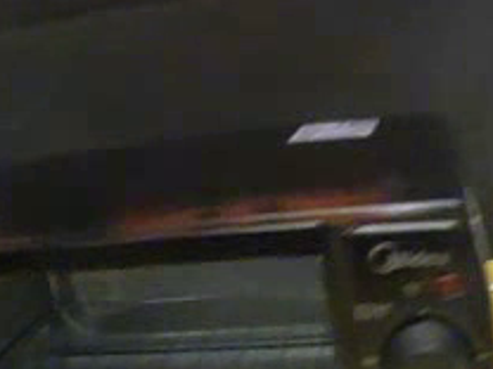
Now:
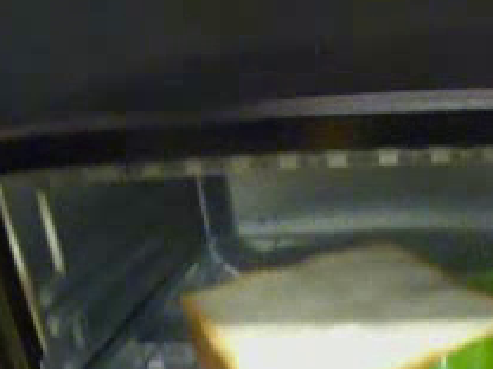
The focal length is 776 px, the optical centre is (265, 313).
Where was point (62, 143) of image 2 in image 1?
out of view
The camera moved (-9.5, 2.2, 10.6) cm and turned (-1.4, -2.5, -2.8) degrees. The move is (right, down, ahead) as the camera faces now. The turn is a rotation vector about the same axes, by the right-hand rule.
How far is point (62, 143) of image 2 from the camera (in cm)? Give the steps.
In image 1: out of view, so can't triangulate
Estimated depth: about 22.7 cm
